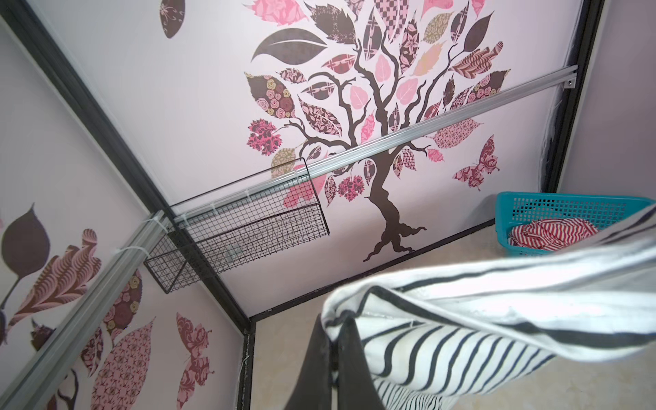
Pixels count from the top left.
[request] Find which of pixel 175,360 and pixel 65,251 lies farther from the camera.
[reply] Pixel 175,360.
[request] Give me the depth of pixel 338,49. [centimetres]
[reply] 52.9 centimeters.
[request] Does pixel 398,275 appear closer to the camera than pixel 581,138 in this picture?
[reply] Yes.
[request] Give the depth of pixel 536,83 relative to the camera. [centimetres]
[reply] 68.0 centimeters.
[request] What's the straight distance from pixel 536,83 over to pixel 338,49? [centimetres]
[reply] 61.2 centimeters.
[request] how far pixel 398,275 from pixel 581,138
[centimetres]
[reply] 103.3 centimeters.
